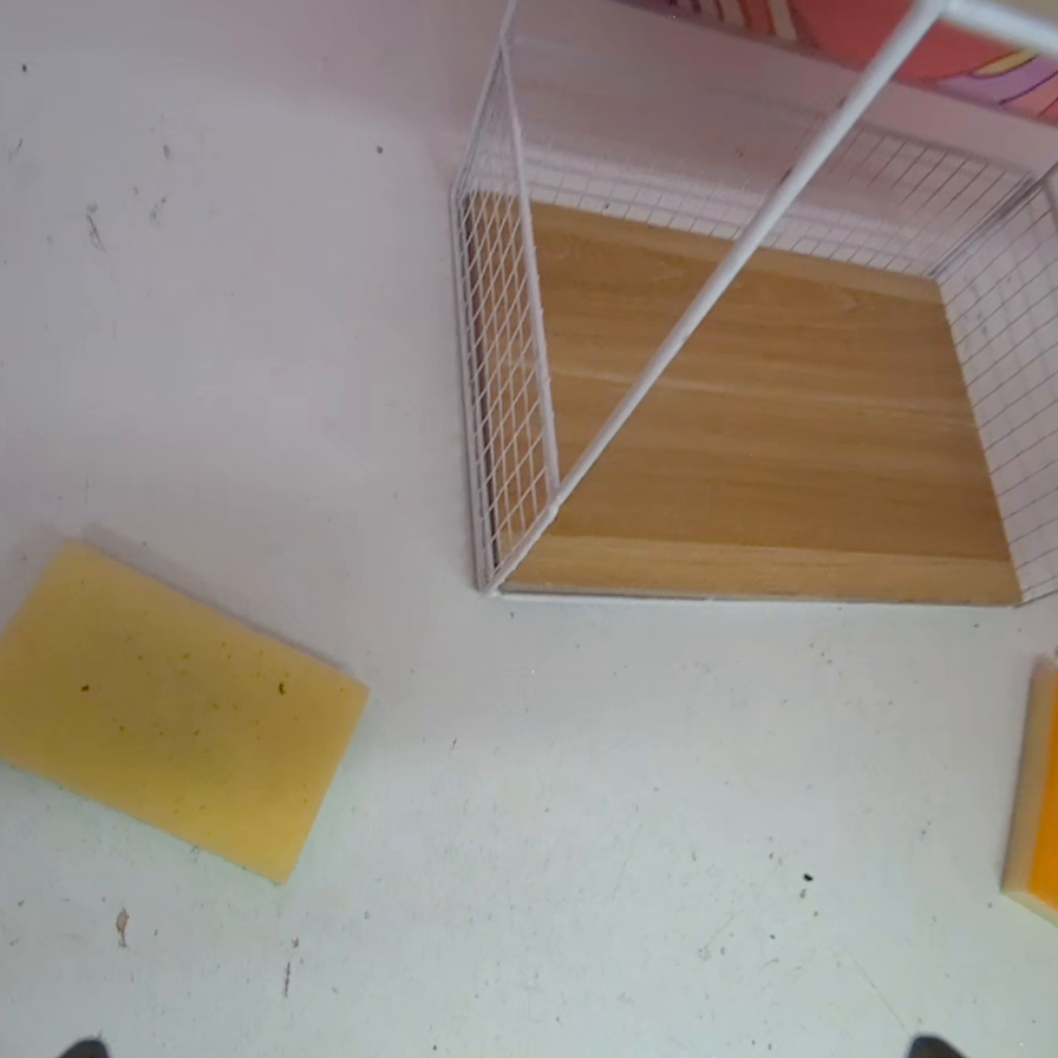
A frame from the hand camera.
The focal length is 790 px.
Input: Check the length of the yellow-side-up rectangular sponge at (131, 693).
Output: about 11.4 cm
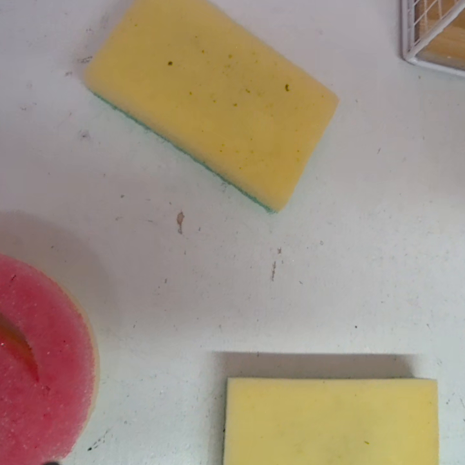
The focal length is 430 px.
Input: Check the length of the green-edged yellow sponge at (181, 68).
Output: about 11.3 cm
